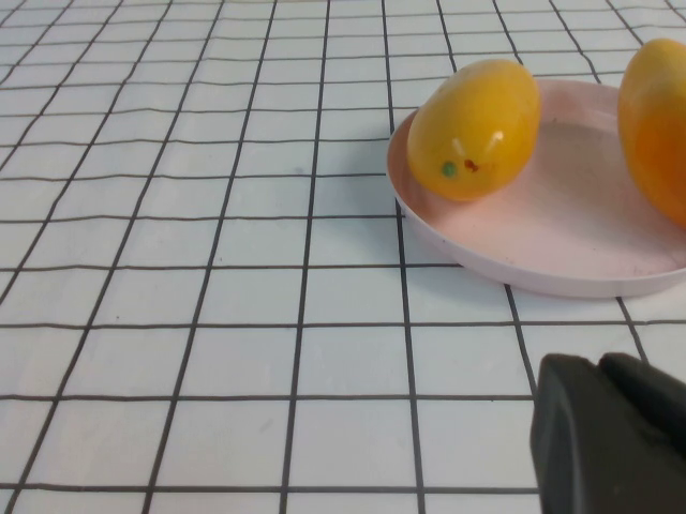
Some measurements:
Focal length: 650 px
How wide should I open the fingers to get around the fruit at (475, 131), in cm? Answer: 5.9
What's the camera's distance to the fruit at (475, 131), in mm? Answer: 299
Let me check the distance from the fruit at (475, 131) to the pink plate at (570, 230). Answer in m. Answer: 0.076
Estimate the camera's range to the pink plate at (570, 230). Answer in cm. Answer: 32.8
